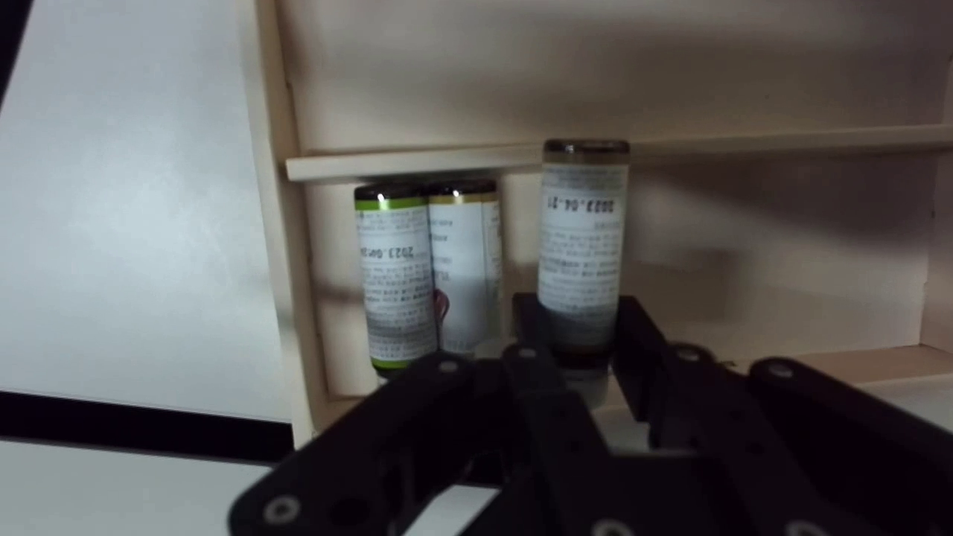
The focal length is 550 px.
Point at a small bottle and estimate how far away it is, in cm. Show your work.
Location: (391, 202)
Opposite edges: (363, 282), (431, 276)
Size in the image = sqrt((431 - 363)^2 + (282 - 276)^2) = 68 px
True size: about 2.1 cm
Distance = focal length * true size / size in the image = 550 * 2.1 / 68 = 17.0 cm
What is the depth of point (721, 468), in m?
0.09
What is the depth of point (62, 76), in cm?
17.2
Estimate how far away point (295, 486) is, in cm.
8.5
